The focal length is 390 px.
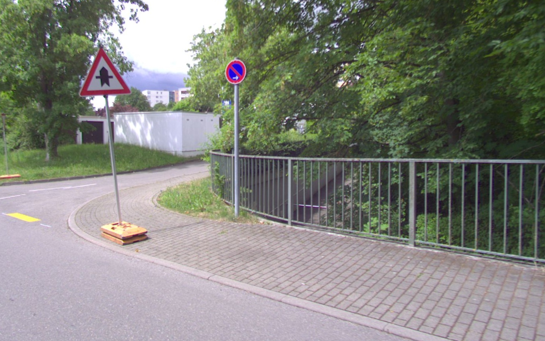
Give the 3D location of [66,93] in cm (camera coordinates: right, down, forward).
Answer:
(-1100, -402, 2006)

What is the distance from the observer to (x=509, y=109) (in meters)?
8.47

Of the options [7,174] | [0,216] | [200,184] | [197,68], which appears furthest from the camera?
[197,68]

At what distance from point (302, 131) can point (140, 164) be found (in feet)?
44.7

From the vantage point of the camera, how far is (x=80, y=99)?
20097 mm

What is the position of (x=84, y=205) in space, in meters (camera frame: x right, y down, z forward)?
(-4.65, 0.84, 9.44)

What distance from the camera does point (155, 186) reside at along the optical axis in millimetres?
12440

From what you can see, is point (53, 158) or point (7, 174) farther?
point (53, 158)

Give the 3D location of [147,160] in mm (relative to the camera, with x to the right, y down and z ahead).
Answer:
(-7319, -560, 22461)

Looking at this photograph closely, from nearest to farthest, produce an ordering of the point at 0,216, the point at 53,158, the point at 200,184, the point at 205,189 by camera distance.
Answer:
the point at 0,216 → the point at 205,189 → the point at 200,184 → the point at 53,158

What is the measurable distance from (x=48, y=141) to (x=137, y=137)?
246 inches

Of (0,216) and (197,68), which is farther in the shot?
(197,68)

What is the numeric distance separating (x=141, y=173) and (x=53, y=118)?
6006 millimetres

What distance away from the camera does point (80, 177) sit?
707 inches

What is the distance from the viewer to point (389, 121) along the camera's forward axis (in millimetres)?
11062

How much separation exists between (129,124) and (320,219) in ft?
49.6

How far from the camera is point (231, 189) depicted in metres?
8.57

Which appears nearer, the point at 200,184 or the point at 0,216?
the point at 0,216

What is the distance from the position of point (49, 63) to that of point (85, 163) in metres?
5.23

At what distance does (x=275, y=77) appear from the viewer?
7.80 meters

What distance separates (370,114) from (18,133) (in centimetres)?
2448

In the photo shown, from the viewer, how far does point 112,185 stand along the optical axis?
548 inches

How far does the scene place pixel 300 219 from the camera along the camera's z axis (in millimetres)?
18984
